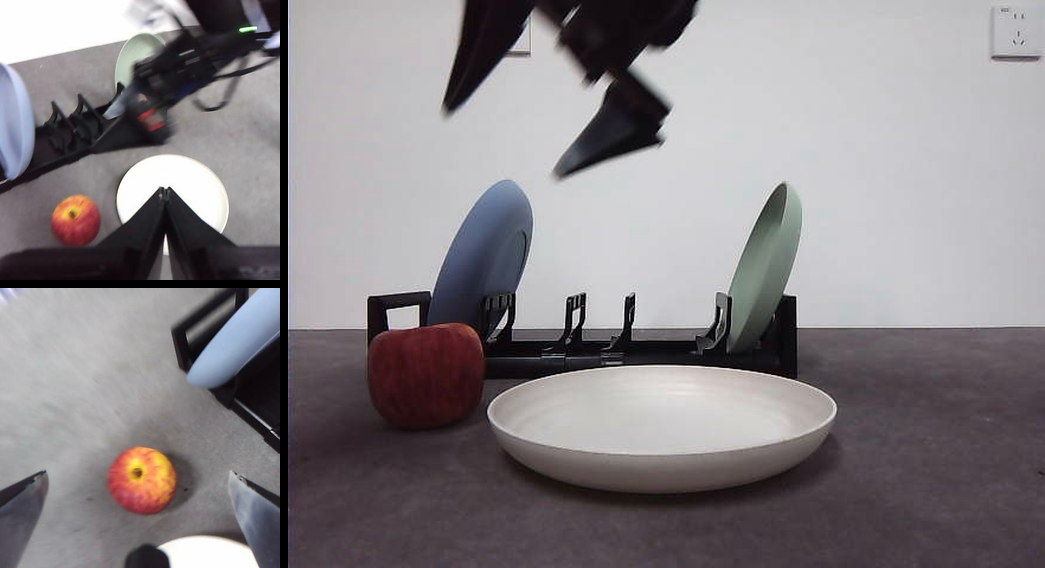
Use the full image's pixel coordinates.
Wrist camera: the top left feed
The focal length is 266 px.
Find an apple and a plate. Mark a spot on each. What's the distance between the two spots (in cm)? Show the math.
Apple: pixel (77, 220), depth ≈ 39.3 cm
Plate: pixel (199, 189), depth ≈ 52.9 cm
Offset in the image plane ≈ 19.7 cm
Depth offset = 52.9 − 39.3 = 13.6 cm
Straight-line distance = √(offset in the image plane² + depth offset²) = √(19.7² + 13.6²) = 23.9 cm
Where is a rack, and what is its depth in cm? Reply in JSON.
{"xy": [60, 141], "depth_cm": 54.5}
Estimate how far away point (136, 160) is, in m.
0.567
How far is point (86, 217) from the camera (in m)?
0.398
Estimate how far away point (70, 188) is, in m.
0.500
